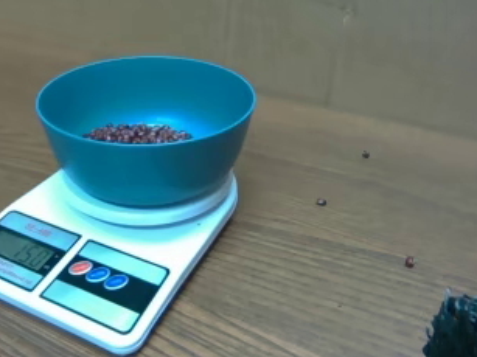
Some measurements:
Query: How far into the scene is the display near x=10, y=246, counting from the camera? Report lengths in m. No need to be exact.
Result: 0.36 meters.
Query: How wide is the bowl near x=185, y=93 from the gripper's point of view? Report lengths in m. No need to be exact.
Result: 0.14 meters.
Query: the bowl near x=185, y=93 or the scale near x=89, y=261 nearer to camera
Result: The scale.
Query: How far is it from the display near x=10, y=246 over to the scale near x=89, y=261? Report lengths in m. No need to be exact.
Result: 0.06 meters.
